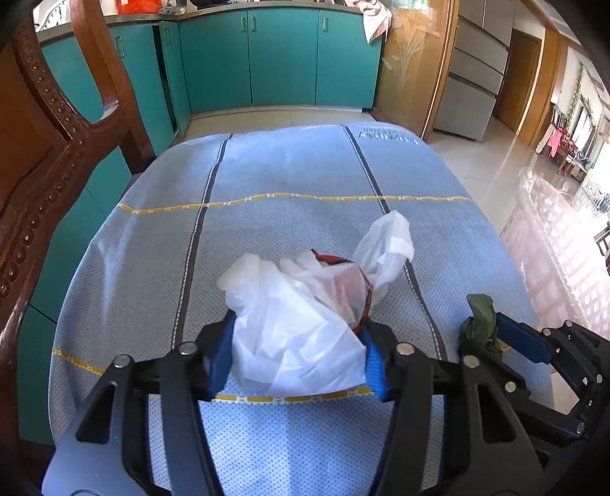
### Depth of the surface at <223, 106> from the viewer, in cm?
127.9 cm.

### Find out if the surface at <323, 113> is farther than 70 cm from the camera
Yes.

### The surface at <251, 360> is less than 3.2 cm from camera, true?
No.

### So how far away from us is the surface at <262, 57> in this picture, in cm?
104.7 cm.

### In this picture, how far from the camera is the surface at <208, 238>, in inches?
6.8 in.

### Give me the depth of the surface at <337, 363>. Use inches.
3.0 in.

